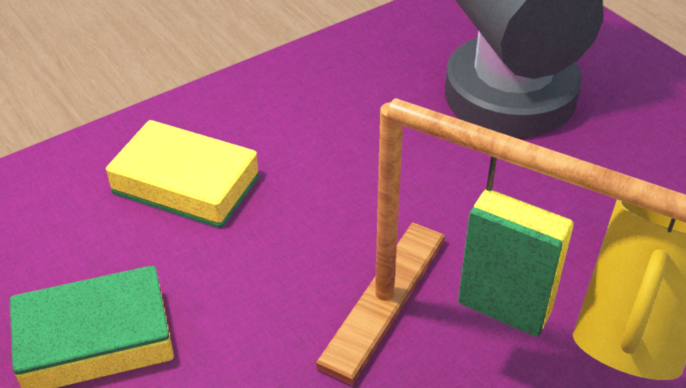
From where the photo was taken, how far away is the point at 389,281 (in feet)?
2.249

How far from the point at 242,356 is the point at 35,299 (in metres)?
0.159

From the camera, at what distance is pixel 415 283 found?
2.358 ft

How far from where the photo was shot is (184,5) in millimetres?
2484

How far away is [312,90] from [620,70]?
311mm

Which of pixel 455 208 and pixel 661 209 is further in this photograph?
pixel 455 208

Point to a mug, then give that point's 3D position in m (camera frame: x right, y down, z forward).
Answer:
(620, 291), at (0.167, 0.059, 0.551)

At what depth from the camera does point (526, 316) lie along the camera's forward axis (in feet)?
1.973

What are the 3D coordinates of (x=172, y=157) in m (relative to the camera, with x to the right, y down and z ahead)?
(-0.147, -0.032, 0.790)

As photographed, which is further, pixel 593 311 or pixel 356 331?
pixel 356 331

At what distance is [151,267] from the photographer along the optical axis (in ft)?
2.297

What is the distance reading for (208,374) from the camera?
668 millimetres

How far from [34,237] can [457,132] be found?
1.302 feet

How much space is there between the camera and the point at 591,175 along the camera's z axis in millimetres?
526

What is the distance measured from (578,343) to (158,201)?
1.237ft

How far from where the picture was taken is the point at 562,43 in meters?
0.795

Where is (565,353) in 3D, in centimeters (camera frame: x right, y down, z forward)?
(16.5, 11.9, 67.9)

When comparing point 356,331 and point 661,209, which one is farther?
point 356,331
